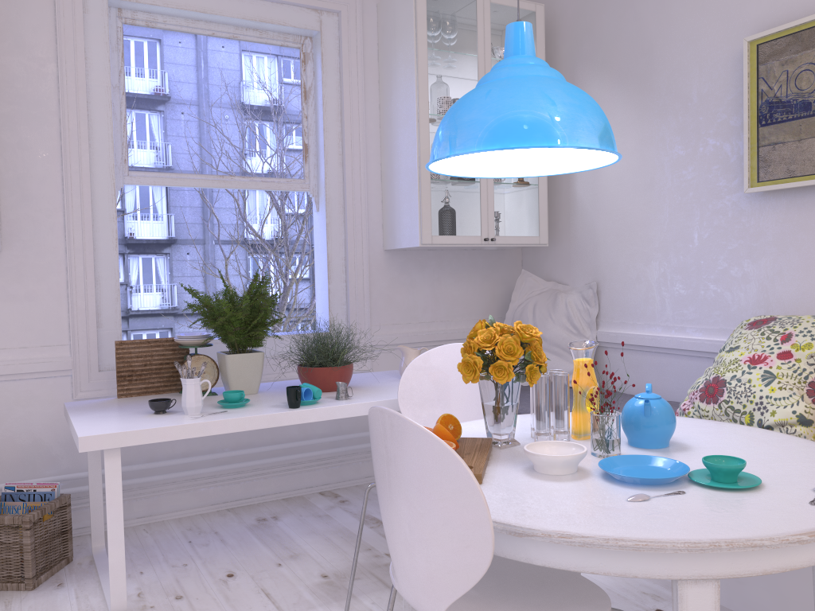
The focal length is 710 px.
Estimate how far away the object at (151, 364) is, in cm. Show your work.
Opposite edges: (115, 354), (188, 354)
Physical size ≈ 30.6 cm
Size in the image = 188 - 115 = 73 px
Depth = focal length * physical size / size in the image = 710 * 30.6 / 73 = 297.6 cm
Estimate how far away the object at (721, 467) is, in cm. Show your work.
Opposite edges: (701, 459), (746, 463)
Physical size ≈ 9.6 cm
Size in the image = sqrt((746 - 701)^2 + (463 - 459)^2) = 45 px
Depth = focal length * physical size / size in the image = 710 * 9.6 / 45 = 151.5 cm
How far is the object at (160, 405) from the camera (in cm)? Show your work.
Opposite edges: (148, 403), (176, 402)
Physical size ≈ 10.1 cm
Size in the image = sqrt((176 - 148)^2 + (403 - 402)^2) = 28 px
Depth = focal length * physical size / size in the image = 710 * 10.1 / 28 = 256.1 cm
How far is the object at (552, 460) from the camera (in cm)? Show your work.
Opposite edges: (524, 450), (588, 450)
Physical size ≈ 15.1 cm
Size in the image = 588 - 524 = 64 px
Depth = focal length * physical size / size in the image = 710 * 15.1 / 64 = 167.5 cm
